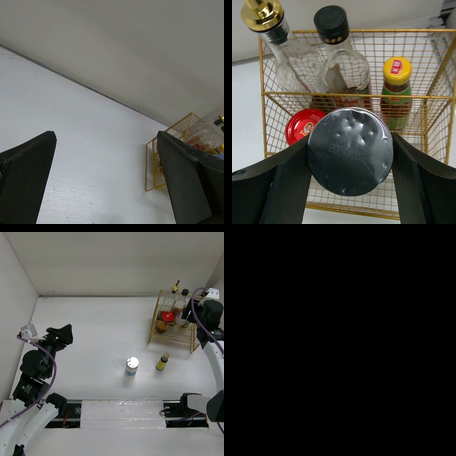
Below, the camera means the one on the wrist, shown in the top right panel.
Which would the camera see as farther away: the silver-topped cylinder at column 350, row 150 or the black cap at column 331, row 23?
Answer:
The black cap
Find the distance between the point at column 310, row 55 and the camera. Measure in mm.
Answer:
About 220 mm
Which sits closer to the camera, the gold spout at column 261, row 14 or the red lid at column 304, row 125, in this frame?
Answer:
The gold spout
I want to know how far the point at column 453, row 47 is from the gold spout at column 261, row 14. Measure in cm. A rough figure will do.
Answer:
About 21 cm
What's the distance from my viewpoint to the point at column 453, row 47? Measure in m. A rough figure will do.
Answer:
About 0.21 m
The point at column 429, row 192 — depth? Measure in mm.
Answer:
About 64 mm
